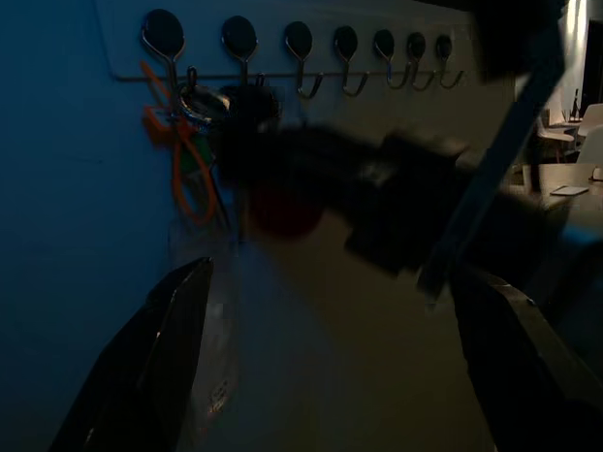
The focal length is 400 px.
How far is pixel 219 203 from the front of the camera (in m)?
0.182

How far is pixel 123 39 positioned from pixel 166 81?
0.021m

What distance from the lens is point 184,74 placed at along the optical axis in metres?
0.163

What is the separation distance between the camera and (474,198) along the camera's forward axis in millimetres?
110

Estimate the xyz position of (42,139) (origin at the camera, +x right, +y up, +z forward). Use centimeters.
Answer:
(-8.9, 3.0, 13.5)

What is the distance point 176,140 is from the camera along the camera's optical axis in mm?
165

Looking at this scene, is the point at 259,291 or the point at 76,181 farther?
the point at 259,291

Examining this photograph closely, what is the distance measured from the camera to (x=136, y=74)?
0.152 meters

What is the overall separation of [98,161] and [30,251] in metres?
0.039

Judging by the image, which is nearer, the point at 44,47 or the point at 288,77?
the point at 44,47

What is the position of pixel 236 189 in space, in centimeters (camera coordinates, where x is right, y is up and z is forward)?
(-3.1, 1.7, 18.6)

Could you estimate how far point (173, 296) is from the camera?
0.082 metres

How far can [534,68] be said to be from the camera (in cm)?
10.1

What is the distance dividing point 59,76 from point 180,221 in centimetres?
6.9

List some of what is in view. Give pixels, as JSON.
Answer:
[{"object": "orange cord", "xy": [188, 163]}]

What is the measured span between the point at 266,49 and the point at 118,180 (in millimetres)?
91

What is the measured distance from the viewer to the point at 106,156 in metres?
0.149

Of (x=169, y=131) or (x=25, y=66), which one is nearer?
(x=25, y=66)
